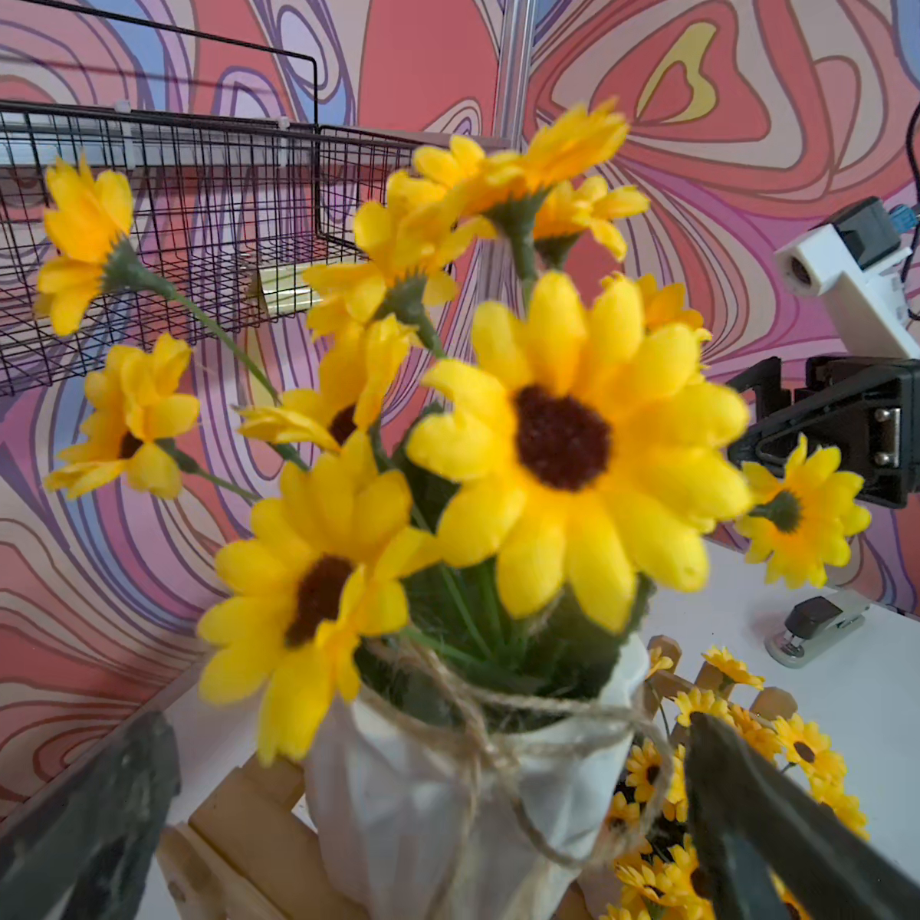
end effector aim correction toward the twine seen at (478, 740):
Right 1.0 centimetres; up 0.3 centimetres.
